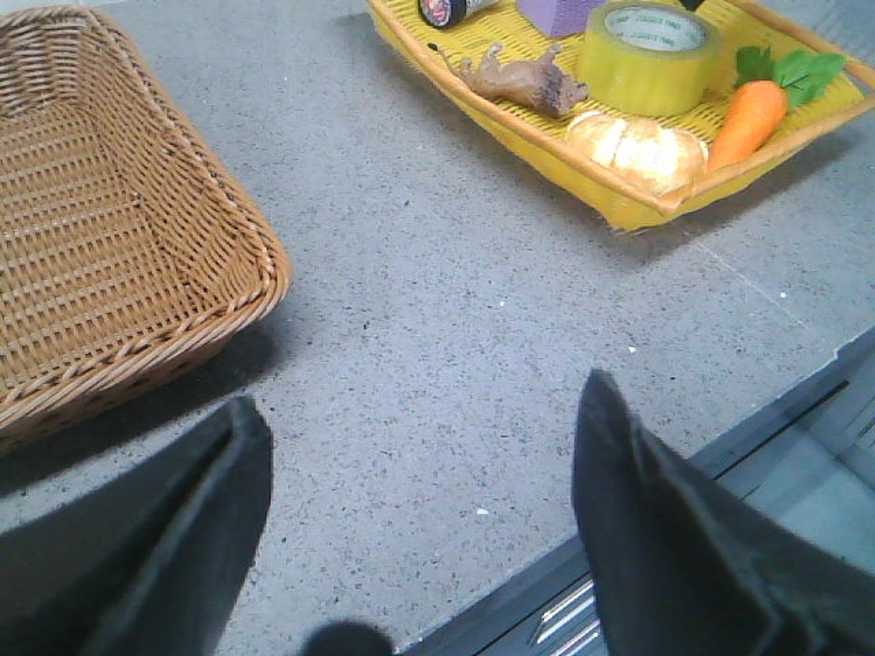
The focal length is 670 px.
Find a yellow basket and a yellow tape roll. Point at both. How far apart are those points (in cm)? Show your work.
Yellow basket: pixel (529, 135), depth ≈ 41.7 cm
Yellow tape roll: pixel (648, 53), depth ≈ 52.1 cm
Offset across the image ≈ 13.7 cm
Depth offset = 52.1 - 41.7 = 10.4 cm
Straight-line distance = √(offset across the image² + depth offset²) = √(13.7² + 10.4²) = 17.2 cm
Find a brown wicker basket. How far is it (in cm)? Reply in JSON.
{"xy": [138, 253], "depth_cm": 39.6}
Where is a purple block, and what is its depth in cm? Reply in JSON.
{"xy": [554, 26], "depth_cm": 62.4}
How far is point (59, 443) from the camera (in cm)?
32.5
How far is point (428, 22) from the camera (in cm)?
62.8
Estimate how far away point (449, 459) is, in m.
0.333
